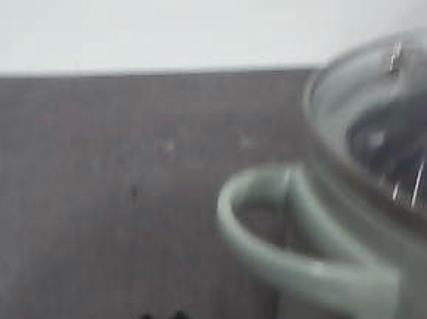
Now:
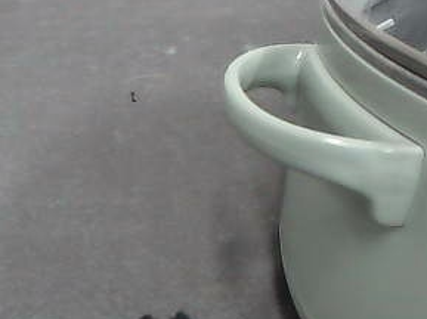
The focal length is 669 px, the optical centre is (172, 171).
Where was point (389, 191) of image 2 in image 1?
[371, 312]
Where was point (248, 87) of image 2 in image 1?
[239, 211]
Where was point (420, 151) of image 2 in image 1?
[396, 277]
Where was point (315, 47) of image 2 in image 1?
[301, 167]
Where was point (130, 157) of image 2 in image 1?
[131, 255]
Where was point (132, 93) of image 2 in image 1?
[132, 190]
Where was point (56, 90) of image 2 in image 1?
[60, 188]
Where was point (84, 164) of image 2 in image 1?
[87, 263]
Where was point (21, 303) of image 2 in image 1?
out of view
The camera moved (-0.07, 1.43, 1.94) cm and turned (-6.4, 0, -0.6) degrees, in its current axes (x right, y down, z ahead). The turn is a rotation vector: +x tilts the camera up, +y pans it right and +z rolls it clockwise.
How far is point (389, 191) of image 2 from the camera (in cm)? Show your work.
In image 1: (371, 312)
Lens distortion: small
Corrected for the turn = (371, 312) rotated by (6.4, 0, 0.6) degrees = (367, 237)
Disparity in y = 237 - 191 = 46 px
Pixels from centre = 237 - 171 = 66 px
Depth = (focal length * move down - pixels from centre * move ahead) / disparity = (669 * 1.43 - 66 * 1.94) / 46 = (956.67 - 128.04) / 46 = 828.63 / 46 = 18.0 cm
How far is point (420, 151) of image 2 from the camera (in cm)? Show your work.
In image 1: (396, 277)
Lens distortion: small
Corrected for the turn = (396, 277) rotated by (6.4, 0, 0.6) degrees = (393, 204)
Disparity in y = 204 - 151 = 53 px
Pixels from centre = 204 - 171 = 33 px
Depth = (focal length * move down - pixels from centre * move ahead) / disparity = (669 * 1.43 - 33 * 1.94) / 53 = (956.67 - 64.02) / 53 = 892.65 / 53 = 16.8 cm
